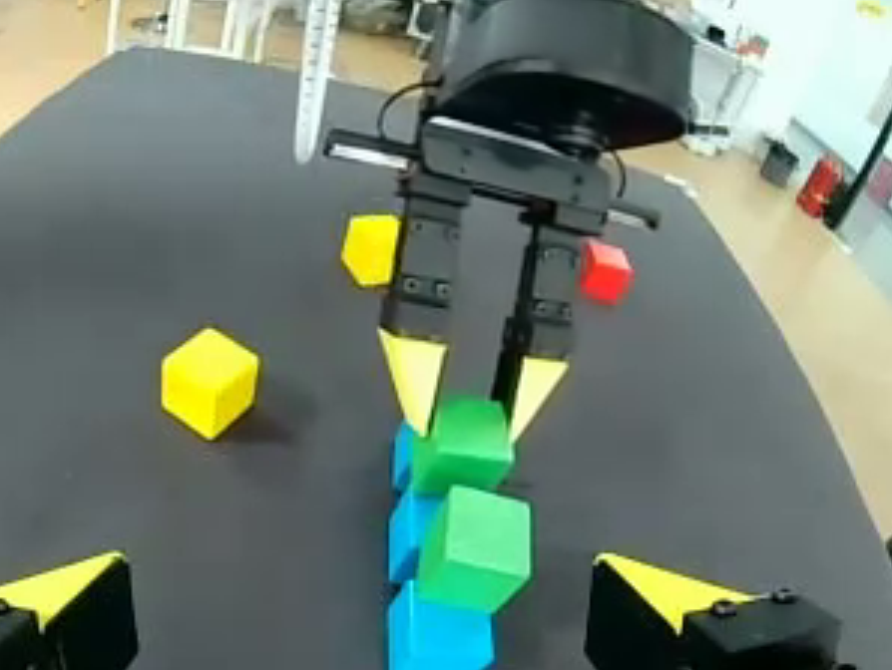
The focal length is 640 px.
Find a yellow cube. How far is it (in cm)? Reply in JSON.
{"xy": [208, 378], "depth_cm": 25.4}
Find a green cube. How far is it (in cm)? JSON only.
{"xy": [474, 560], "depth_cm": 18.6}
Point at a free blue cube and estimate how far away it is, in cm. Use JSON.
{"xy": [435, 641], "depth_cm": 19.3}
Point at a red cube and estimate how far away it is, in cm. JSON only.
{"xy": [609, 267], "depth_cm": 42.4}
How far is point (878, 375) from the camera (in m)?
2.18
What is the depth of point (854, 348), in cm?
229.3
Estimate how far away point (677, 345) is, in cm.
42.4
